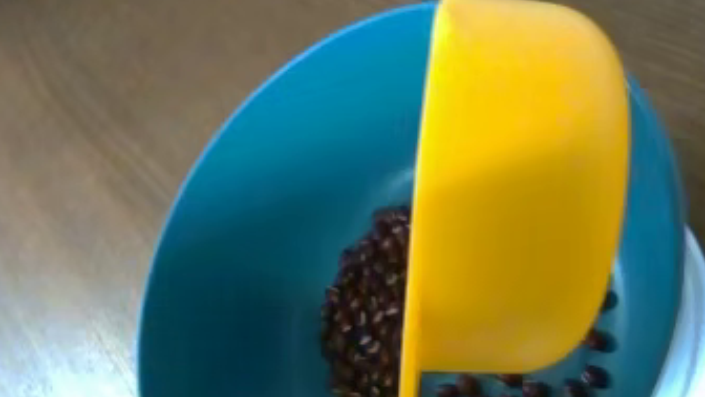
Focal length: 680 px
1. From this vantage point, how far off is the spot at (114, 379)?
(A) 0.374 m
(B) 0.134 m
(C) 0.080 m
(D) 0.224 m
A
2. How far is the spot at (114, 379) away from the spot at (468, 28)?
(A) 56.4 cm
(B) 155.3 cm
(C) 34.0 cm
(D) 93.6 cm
C
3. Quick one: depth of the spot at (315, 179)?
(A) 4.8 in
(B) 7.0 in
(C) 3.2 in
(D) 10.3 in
D
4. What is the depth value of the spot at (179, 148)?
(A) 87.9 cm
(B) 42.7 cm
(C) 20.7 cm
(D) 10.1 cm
B
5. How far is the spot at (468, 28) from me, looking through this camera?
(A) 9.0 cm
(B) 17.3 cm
A
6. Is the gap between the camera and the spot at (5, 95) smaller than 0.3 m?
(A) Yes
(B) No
B
